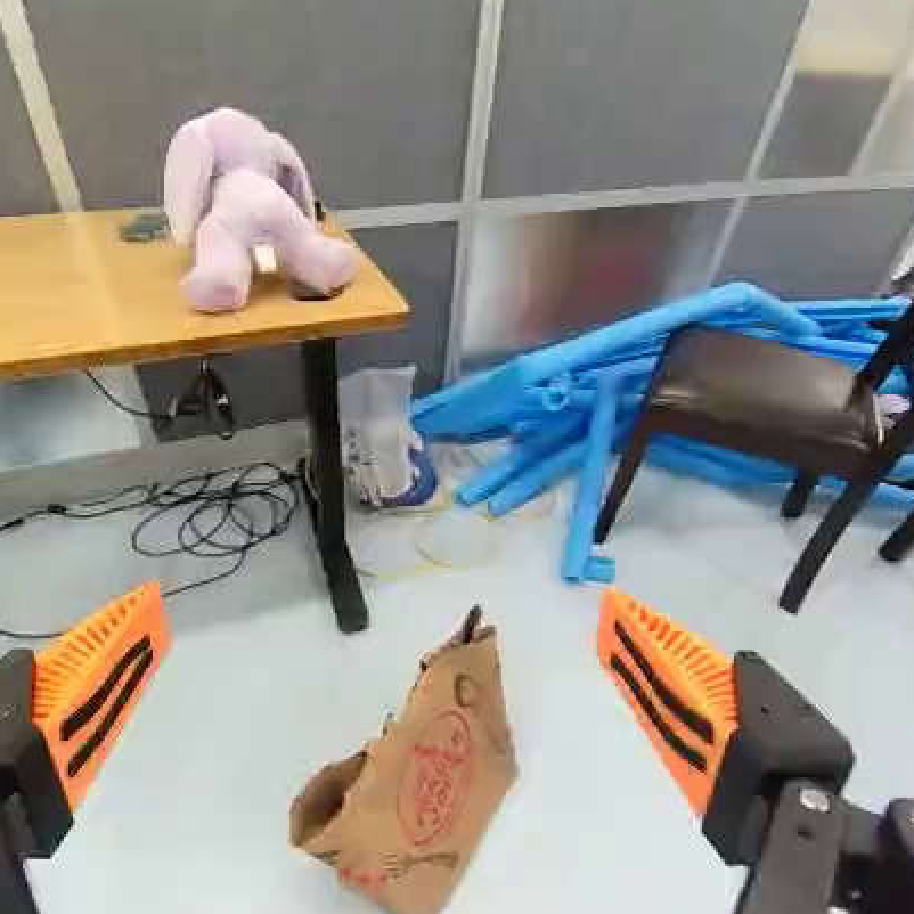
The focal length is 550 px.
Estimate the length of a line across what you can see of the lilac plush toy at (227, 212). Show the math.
Physical span ~ 21.4 cm
Edge pixels: (170, 227), (313, 191)
Span in the image = sqrt((313 - 170)**2 + (227 - 191)**2) = 147 px
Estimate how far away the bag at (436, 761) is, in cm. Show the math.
Physical span ~ 33.5 cm
Edge pixels: (346, 884), (500, 674)
Span in the image = sqrt((500 - 346)**2 + (884 - 674)**2) = 260 px
Depth = focal length * physical span / span in the image = 550 * 33.5 / 260 = 70.9 cm
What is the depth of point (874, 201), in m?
1.68
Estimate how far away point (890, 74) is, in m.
1.43
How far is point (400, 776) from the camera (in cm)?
71.7
